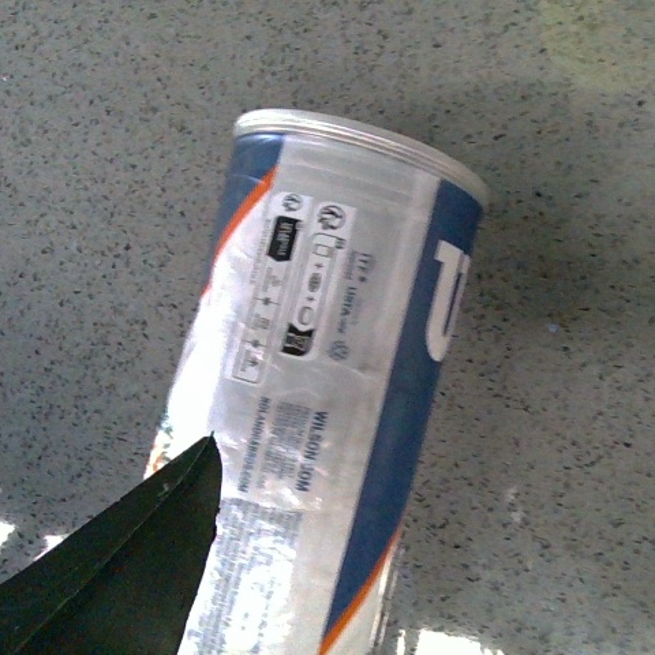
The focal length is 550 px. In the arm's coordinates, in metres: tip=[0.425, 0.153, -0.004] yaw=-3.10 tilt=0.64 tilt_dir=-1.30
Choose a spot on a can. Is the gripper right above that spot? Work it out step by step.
Can: pixel (318, 340)
Spot straight below the gripper: (461, 424)
Gap right in the picture ≈ -0.030 m
Gap up in the picture ≈ 0.023 m
Picture right, in the arm's axes = (cos(yaw), sin(yaw)) = (cos(-3.10), sin(-3.10)) = (-0.999, -0.042)
Picture up, in the arm's axes = (-sin(yaw), cos(yaw)) = (0.042, -0.999)
Move = gap right · picture right + gap up · picture up = -0.030 · (-0.999, -0.042) + 0.023 · (0.042, -0.999) = (0.031, -0.022) m
Goal = tip + move = (0.425, 0.153) + (0.031, -0.022) = (0.456, 0.131) m
Length of the move = √(0.031² + (-0.022)²) = 0.038 m
Lined up (within 0.02 m)? 0.038 ≥ 0.02, so no
